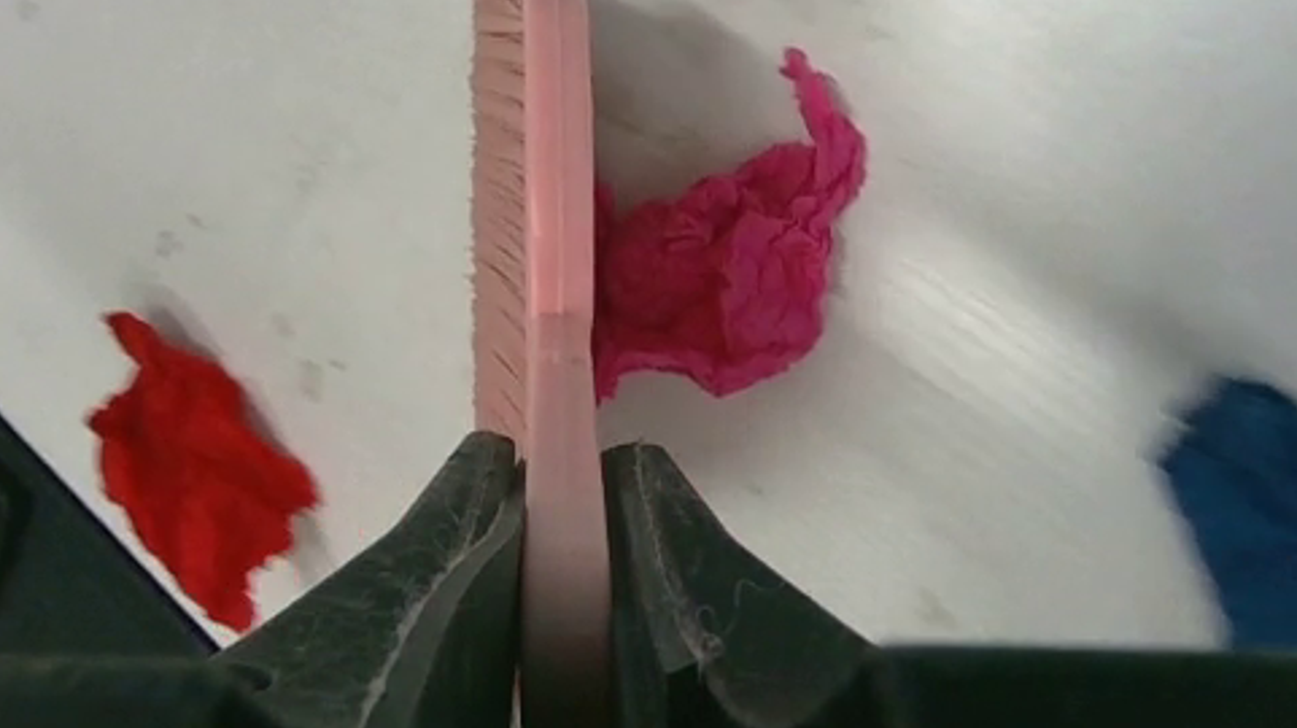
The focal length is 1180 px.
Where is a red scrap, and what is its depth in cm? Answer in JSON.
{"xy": [211, 489], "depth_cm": 33.0}
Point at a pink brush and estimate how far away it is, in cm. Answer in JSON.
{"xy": [551, 287], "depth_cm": 16.5}
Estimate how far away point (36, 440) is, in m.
0.396
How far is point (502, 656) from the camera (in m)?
0.094
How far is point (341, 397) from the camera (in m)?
0.320
